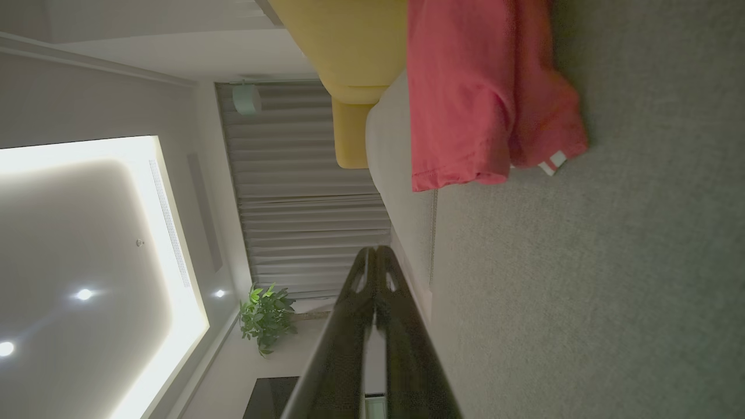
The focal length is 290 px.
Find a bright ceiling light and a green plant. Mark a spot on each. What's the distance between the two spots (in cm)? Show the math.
Bright ceiling light: pixel (85, 295), depth ≈ 212.0 cm
Green plant: pixel (264, 317), depth ≈ 340.9 cm
Offset in the image plane ≈ 106.1 cm
Depth offset = 340.9 - 212.0 = 128.9 cm
Total distance = √(offset in the image plane² + depth offset²) = √(106.1² + 128.9²) = 167.0 cm
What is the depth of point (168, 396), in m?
2.821
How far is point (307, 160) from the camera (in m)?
3.657
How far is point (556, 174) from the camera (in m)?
0.158
